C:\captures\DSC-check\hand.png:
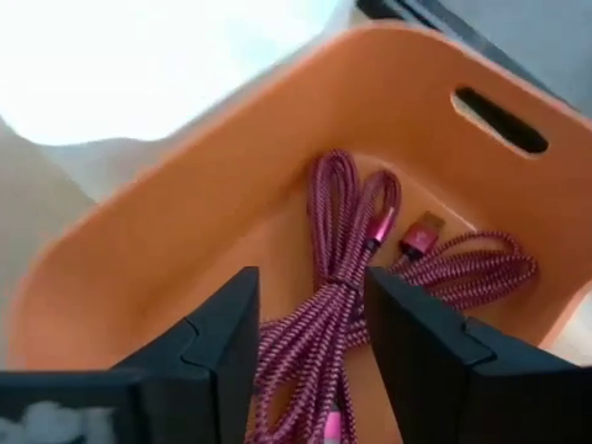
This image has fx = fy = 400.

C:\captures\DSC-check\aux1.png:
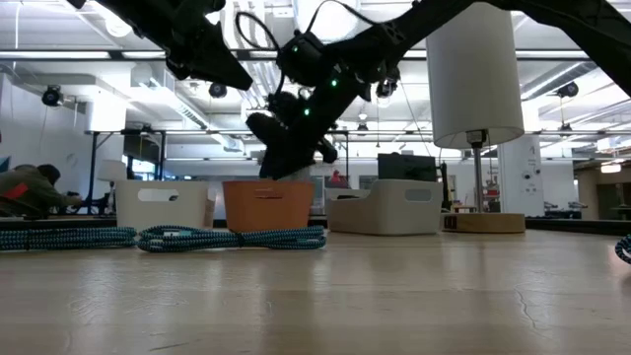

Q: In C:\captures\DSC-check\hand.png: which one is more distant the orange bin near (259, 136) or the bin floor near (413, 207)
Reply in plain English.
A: Looks like the bin floor.
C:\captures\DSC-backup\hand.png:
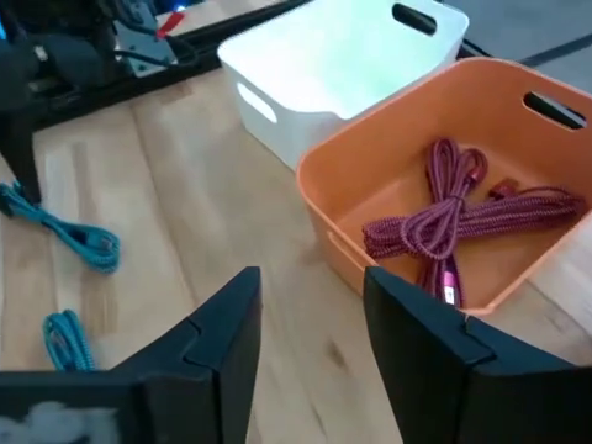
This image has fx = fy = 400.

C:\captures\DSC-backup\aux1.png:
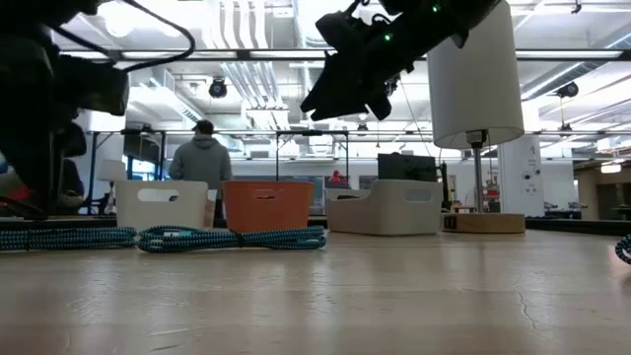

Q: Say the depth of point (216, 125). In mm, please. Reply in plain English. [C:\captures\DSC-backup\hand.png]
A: About 416 millimetres.
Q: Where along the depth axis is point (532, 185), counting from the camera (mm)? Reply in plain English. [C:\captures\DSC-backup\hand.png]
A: Somewhere near 326 millimetres.
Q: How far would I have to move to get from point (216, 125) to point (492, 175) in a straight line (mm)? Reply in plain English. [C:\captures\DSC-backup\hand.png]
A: About 267 millimetres, straight-line.
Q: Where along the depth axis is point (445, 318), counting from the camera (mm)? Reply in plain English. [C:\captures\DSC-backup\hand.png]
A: Looks like 75 millimetres.
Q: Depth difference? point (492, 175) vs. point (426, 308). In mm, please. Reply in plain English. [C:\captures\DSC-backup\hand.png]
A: Depth difference is 259 millimetres.
